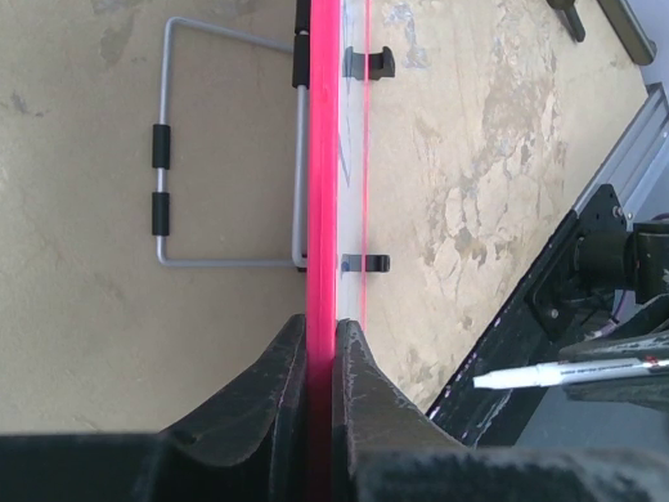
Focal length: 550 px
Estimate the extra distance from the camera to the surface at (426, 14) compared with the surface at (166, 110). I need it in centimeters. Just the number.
12.6
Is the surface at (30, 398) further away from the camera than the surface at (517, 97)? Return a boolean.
false
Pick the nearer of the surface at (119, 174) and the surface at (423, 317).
surface at (119, 174)
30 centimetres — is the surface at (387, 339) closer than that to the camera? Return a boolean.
false
